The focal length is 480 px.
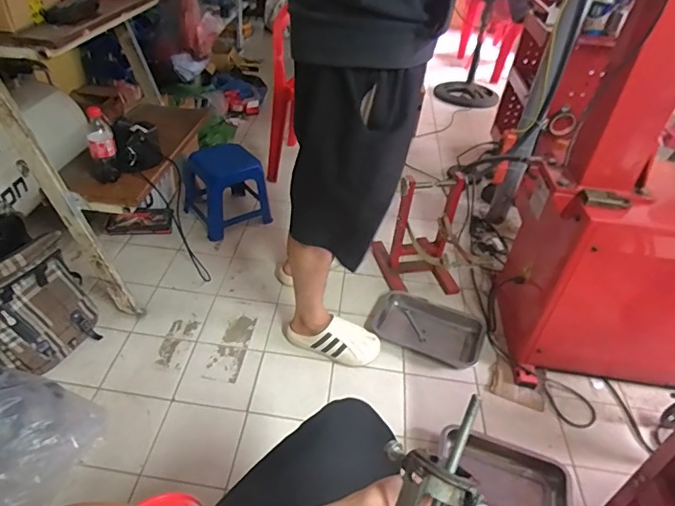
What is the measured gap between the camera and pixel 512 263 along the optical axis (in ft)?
4.875

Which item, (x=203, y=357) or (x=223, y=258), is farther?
(x=223, y=258)

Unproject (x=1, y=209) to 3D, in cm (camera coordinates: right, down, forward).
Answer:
(-79.0, -10.2, 107.2)

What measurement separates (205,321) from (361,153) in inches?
30.27

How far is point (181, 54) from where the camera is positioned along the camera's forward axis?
2.229 meters

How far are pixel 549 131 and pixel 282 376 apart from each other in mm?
1255

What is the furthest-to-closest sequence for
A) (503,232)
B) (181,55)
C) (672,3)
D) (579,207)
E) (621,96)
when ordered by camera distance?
(181,55), (503,232), (579,207), (621,96), (672,3)

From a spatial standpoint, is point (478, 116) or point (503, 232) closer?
point (503, 232)

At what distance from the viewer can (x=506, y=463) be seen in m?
1.156

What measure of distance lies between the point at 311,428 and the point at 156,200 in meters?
1.302

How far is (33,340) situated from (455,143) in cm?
204.5

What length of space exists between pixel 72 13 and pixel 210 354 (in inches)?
34.51

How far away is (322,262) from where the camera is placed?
113.7cm

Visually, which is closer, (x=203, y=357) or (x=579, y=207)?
(x=579, y=207)

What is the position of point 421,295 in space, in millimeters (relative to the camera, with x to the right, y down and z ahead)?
(274, 141, 1594)

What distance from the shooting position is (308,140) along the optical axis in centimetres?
88.8

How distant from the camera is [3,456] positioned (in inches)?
34.33

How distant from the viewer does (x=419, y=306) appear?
1515 millimetres

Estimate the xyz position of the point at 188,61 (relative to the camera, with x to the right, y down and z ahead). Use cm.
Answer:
(-72.2, -92.6, 226.3)

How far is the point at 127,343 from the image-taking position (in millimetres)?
1266

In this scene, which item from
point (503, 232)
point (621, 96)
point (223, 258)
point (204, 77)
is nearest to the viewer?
point (621, 96)

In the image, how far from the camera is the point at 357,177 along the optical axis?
886 mm

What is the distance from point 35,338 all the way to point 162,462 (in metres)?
0.426
